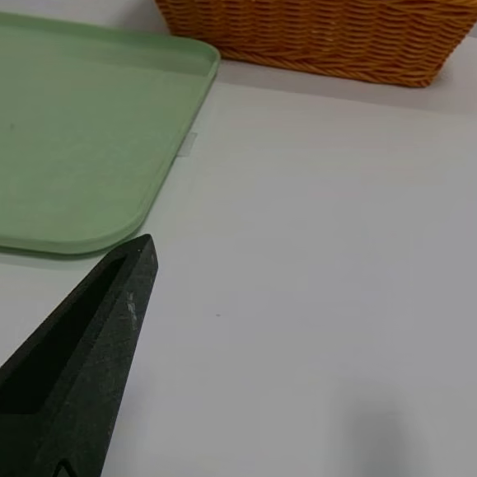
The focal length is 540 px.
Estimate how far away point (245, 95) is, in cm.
40.5
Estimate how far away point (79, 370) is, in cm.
8.0
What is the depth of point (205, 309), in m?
0.243
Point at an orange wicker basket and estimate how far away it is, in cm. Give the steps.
Pixel: (361, 26)
Opposite edges: (170, 30), (469, 30)
Span in pixels = 469 − 170 = 299 px
True span ≈ 23.8 cm
Depth = focal length × true span / span in pixels = 540 × 23.8 / 299 = 43.0 cm
